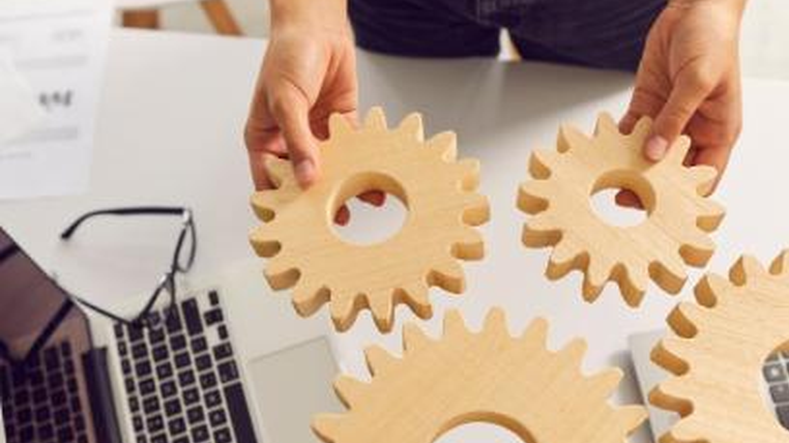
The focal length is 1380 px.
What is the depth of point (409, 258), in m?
1.054
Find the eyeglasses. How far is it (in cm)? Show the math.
Location: (175, 265)
Edges: (105, 314), (184, 207)
Span in pixels = √((184 - 105)² + (314 - 207)²) = 133 px
True span ≈ 13.2 cm
Depth = focal length · true span / span in pixels = 1380 · 13.2 / 133 = 137.0 cm
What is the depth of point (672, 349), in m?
1.000
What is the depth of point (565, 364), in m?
1.005
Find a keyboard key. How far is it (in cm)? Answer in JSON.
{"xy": [244, 432], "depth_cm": 127.9}
